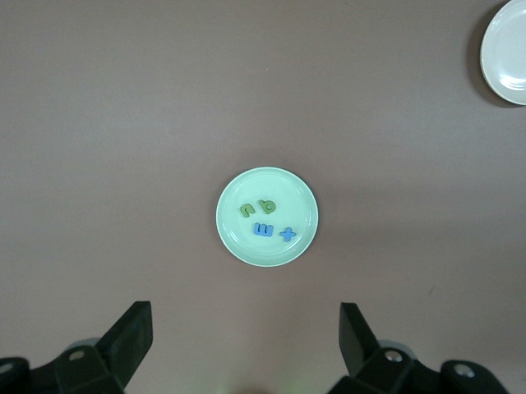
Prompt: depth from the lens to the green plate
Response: 641 mm

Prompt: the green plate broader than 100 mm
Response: yes

